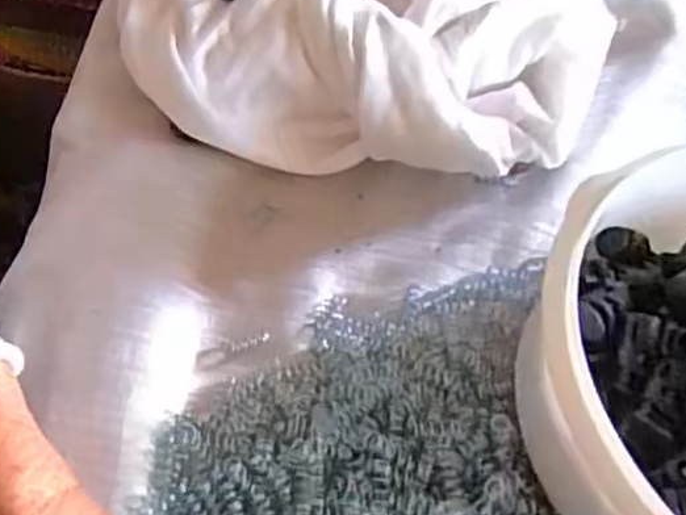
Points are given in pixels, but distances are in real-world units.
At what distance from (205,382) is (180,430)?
0.02 metres

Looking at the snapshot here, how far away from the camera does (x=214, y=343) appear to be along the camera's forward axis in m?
0.31

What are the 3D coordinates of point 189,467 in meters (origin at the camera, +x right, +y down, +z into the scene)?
(-0.056, 0.074, 0.286)

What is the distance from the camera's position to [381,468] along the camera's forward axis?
29.3cm

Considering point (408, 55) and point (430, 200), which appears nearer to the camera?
point (408, 55)

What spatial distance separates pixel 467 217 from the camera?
363 millimetres

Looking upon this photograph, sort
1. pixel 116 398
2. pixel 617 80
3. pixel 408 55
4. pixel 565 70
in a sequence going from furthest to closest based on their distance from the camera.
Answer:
pixel 617 80, pixel 565 70, pixel 408 55, pixel 116 398

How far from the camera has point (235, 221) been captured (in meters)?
0.34

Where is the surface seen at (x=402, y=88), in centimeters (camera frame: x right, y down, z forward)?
(2.3, -6.7, 31.3)

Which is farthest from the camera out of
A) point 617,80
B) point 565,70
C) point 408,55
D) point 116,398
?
point 617,80

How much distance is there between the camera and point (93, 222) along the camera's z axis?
32.7 cm

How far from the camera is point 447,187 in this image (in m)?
0.37

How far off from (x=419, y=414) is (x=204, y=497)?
3.30 inches

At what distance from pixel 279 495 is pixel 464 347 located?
9.7 cm

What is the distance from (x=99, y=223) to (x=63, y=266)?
24mm

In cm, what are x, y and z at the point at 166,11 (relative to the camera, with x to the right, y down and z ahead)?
(-8.2, -11.5, 34.6)

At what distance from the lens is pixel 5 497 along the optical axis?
19.1 centimetres

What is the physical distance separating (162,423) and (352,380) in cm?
7.3

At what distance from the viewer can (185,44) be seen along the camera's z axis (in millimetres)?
333

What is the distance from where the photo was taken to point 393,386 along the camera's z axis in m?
0.31

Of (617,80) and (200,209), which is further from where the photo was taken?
(617,80)

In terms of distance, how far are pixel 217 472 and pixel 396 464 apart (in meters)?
0.06

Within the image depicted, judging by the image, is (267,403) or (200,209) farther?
(200,209)
